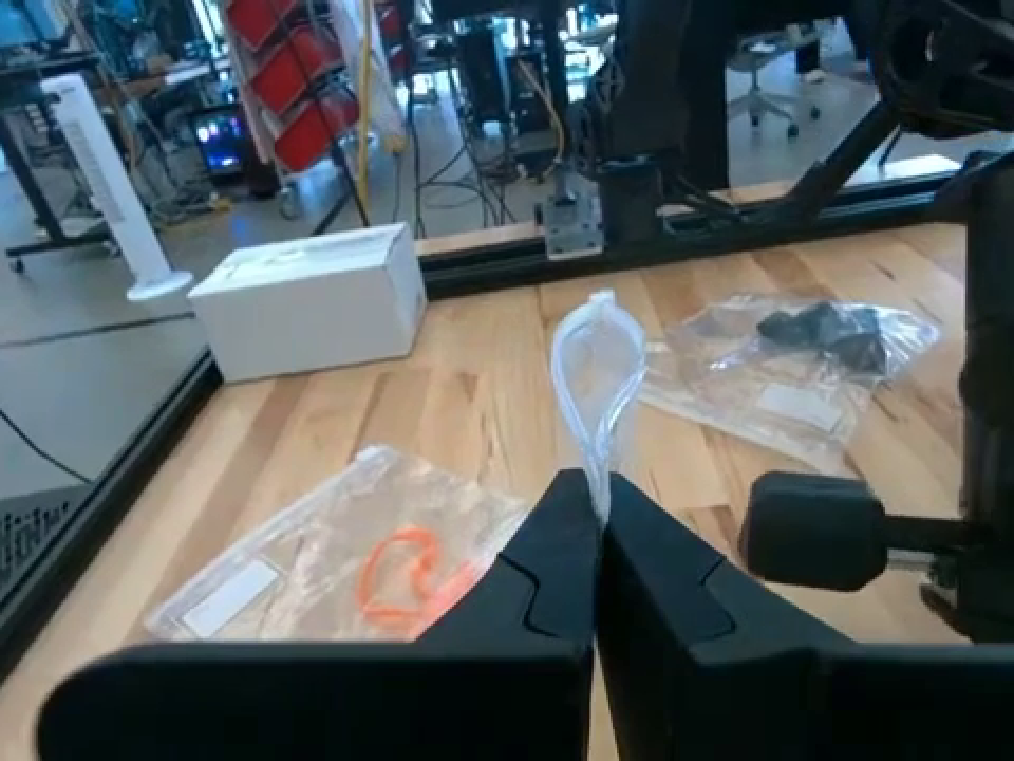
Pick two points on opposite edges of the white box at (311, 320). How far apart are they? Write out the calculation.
Physical size ~ 11.2 cm
Endpoints: (298, 239), (319, 369)
Size in pixels = sqrt((319 - 298)**2 + (369 - 239)**2) = 132 px
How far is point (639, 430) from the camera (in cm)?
41.1
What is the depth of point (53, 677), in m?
0.322
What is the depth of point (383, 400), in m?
0.492
